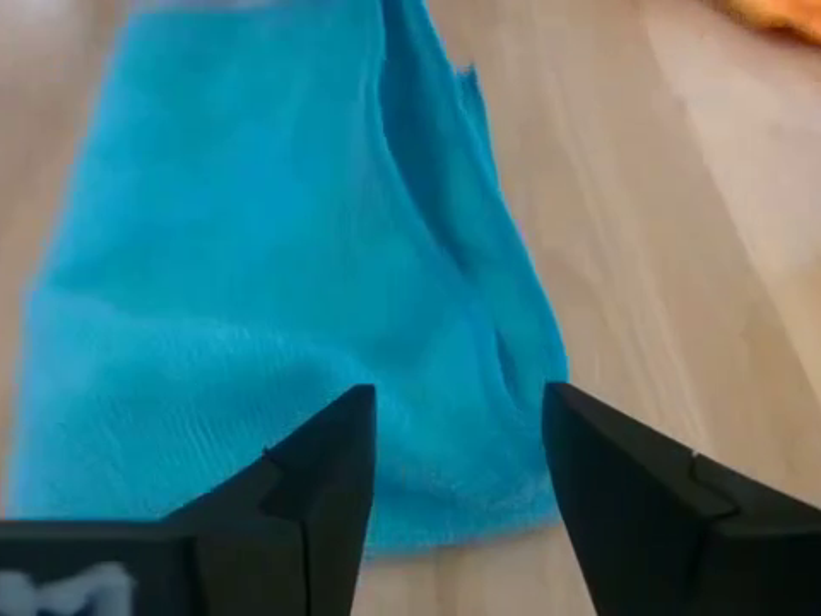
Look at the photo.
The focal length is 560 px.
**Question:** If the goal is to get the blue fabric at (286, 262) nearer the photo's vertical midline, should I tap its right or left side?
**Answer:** left

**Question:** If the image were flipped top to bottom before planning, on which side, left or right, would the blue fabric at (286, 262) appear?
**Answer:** left

